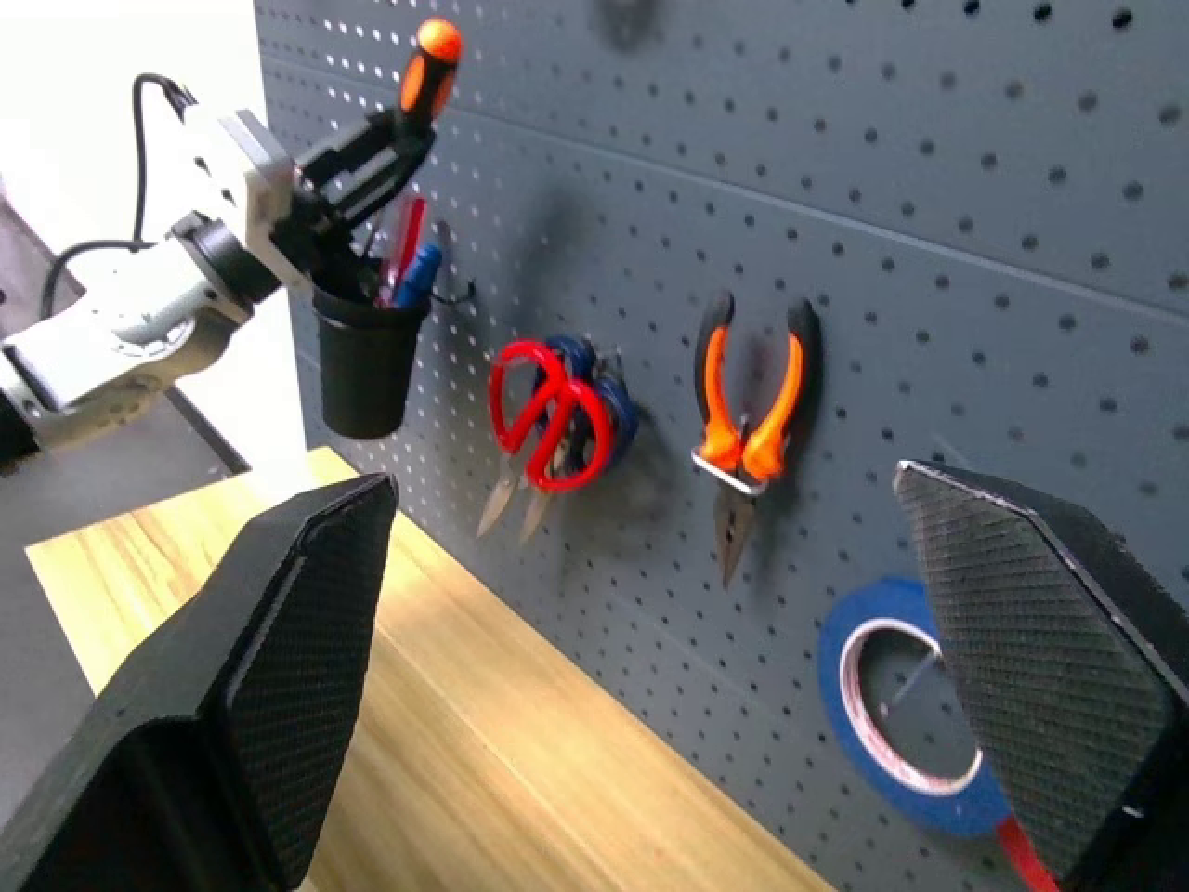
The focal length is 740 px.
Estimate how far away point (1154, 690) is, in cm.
6.0
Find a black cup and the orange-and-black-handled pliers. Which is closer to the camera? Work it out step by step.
Black cup: pixel (365, 342), depth ≈ 48.2 cm
Orange-and-black-handled pliers: pixel (745, 459), depth ≈ 36.8 cm
Compare the depths: 36.8 < 48.2
Answer: orange-and-black-handled pliers
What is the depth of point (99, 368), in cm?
36.4
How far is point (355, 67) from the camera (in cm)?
54.7
